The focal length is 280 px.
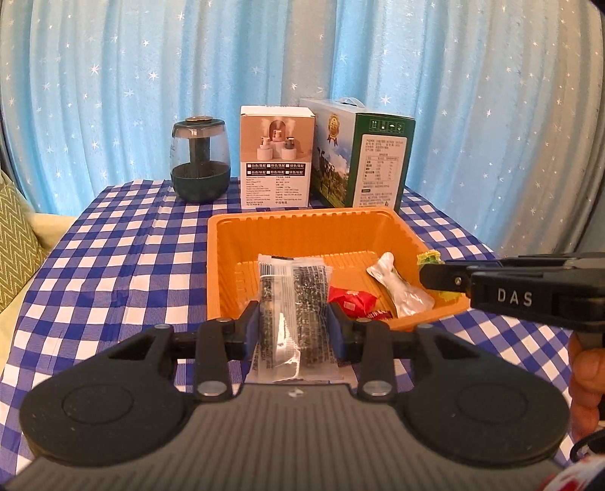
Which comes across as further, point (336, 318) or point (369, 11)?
point (369, 11)

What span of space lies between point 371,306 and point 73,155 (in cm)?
111.3

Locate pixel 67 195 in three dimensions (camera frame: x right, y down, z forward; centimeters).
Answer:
(-93.6, -18.5, 86.9)

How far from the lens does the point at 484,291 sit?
120 mm

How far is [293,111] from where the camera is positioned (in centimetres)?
49.7

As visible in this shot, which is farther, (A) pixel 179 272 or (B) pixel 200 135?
(B) pixel 200 135

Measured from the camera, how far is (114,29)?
55.1cm

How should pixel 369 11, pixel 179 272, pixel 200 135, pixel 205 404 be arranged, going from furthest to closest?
1. pixel 369 11
2. pixel 200 135
3. pixel 179 272
4. pixel 205 404

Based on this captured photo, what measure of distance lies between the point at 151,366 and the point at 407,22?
84.2 cm

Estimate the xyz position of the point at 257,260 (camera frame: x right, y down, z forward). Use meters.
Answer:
(-0.054, 0.029, 0.397)

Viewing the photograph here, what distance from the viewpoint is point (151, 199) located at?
0.555 m

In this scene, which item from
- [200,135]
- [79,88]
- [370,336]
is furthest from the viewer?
[79,88]

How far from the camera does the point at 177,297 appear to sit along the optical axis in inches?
12.98

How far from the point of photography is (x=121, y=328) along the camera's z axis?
275 millimetres

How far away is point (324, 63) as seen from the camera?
23.61 inches

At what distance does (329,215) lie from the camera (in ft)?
1.307

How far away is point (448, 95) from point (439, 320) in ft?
2.312

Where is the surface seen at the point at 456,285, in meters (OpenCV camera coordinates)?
(0.103, 0.029, 0.159)

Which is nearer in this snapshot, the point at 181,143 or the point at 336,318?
the point at 336,318

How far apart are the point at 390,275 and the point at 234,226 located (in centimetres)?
21.7

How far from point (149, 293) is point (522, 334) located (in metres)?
0.522

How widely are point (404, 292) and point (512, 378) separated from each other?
29.5 cm

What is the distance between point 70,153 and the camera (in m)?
0.783
